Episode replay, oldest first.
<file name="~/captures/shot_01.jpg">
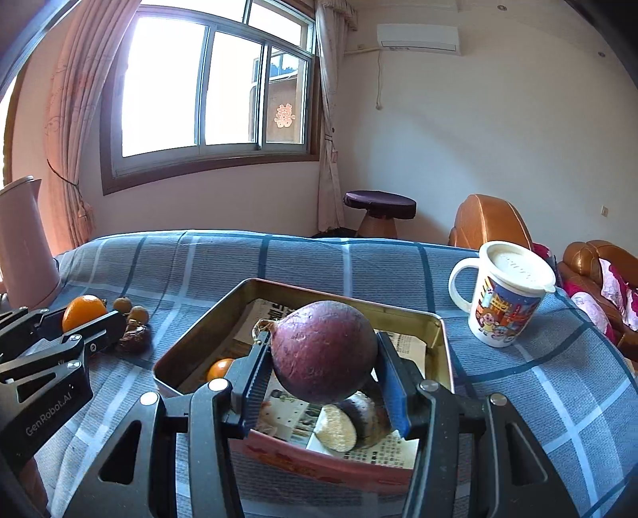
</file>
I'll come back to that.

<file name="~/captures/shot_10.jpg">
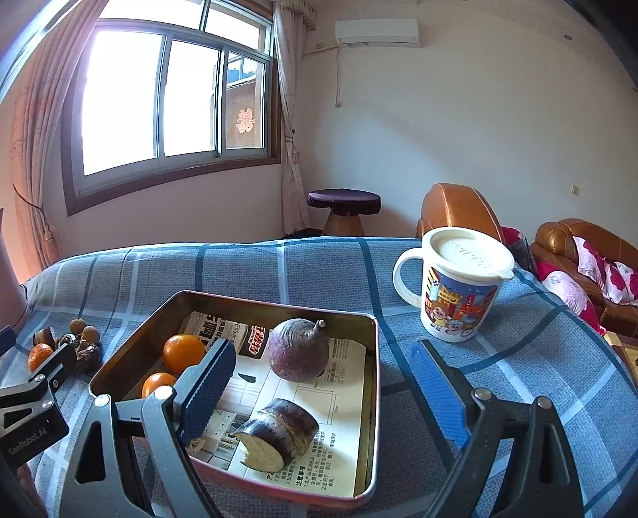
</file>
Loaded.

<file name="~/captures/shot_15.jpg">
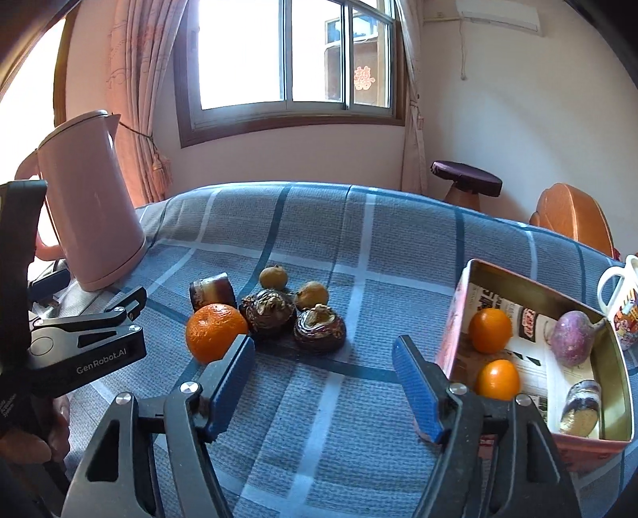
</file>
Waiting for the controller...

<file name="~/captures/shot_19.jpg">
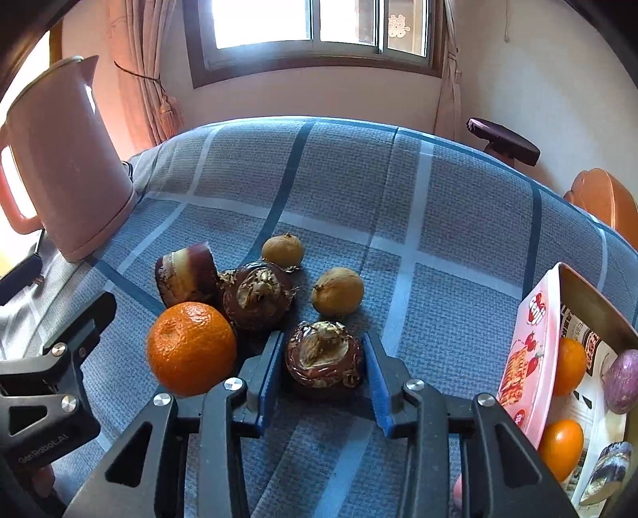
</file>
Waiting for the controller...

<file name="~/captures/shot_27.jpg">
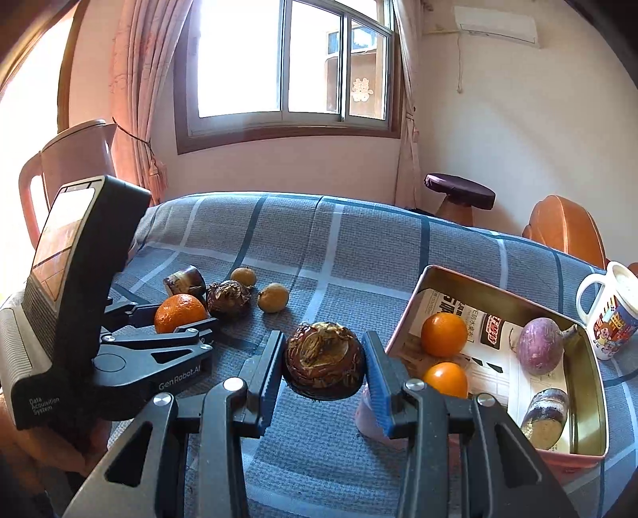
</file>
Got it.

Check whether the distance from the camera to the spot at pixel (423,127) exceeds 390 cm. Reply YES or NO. NO
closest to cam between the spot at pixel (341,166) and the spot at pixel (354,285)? The spot at pixel (354,285) sits closer.
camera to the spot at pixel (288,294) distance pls The depth is 22.3 cm.
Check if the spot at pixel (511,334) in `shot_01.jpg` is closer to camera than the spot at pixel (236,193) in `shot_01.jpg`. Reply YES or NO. YES
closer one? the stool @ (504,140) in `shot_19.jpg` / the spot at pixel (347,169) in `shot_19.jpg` That would be the spot at pixel (347,169) in `shot_19.jpg`.
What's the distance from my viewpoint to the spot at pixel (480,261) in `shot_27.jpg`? The depth is 23.8 cm.
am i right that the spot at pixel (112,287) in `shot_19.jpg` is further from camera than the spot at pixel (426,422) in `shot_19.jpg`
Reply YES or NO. YES
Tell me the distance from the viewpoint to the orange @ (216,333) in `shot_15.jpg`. 14.7 cm from the camera.
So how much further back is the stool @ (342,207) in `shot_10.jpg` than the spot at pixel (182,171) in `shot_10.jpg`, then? Looks like 65.0 cm.
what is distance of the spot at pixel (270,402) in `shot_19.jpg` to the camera Close to 7.9 cm.
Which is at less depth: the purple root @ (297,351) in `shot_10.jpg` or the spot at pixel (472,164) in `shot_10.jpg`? That's the purple root @ (297,351) in `shot_10.jpg`.
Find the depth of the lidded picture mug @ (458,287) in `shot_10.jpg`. Roughly 19.0 cm from the viewpoint.
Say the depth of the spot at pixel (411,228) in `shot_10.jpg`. Depth: 227.7 cm.
